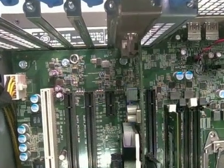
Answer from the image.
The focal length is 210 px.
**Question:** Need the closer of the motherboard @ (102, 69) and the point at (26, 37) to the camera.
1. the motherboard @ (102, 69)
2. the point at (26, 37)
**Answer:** 2. the point at (26, 37)

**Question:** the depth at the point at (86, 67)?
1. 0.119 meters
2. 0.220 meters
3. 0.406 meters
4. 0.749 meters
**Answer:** 2. 0.220 meters

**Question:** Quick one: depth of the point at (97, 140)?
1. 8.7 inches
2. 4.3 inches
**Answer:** 1. 8.7 inches

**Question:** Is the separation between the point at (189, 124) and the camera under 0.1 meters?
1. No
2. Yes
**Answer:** 1. No

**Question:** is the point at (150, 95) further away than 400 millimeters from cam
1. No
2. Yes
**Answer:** 1. No

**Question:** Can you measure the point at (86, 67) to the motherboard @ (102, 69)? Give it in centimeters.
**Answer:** 1.6 centimeters

